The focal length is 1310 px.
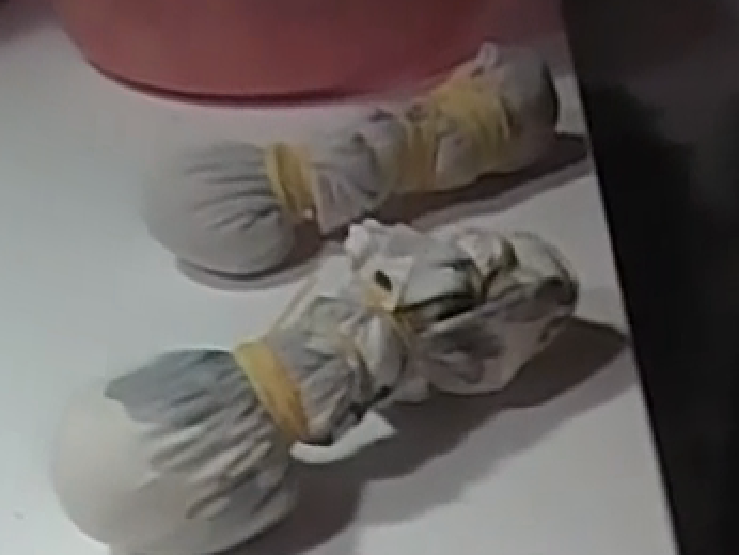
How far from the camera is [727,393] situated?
0.88 meters

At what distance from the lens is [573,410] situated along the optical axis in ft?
1.30

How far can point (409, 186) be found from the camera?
48.1 cm

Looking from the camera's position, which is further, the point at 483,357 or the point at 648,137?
the point at 648,137

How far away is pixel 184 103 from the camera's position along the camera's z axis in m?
0.58

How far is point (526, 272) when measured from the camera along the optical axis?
15.38 inches

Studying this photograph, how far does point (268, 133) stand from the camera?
591 millimetres

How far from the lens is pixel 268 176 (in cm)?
46.3

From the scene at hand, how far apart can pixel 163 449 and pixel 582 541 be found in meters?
0.15

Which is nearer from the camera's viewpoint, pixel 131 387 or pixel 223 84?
pixel 131 387

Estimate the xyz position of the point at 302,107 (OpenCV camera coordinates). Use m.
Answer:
(-0.029, -0.073, 0.577)

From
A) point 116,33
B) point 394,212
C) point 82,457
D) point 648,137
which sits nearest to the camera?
point 82,457

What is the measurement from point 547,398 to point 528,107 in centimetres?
13.4

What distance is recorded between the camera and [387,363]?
35.5 centimetres

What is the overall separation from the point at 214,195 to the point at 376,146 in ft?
0.20

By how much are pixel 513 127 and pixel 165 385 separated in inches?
8.06

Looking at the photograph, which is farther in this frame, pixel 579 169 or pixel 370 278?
pixel 579 169

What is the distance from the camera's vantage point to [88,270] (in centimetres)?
48.2

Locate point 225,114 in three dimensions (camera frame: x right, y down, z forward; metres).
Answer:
(-0.063, -0.071, 0.580)

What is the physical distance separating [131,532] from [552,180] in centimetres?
24.9

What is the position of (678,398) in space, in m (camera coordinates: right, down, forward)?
(0.203, 0.080, 0.869)

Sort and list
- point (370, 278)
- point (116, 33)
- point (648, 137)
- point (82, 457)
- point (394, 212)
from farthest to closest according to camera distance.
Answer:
1. point (648, 137)
2. point (116, 33)
3. point (394, 212)
4. point (370, 278)
5. point (82, 457)

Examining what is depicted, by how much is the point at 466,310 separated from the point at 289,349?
5.7cm
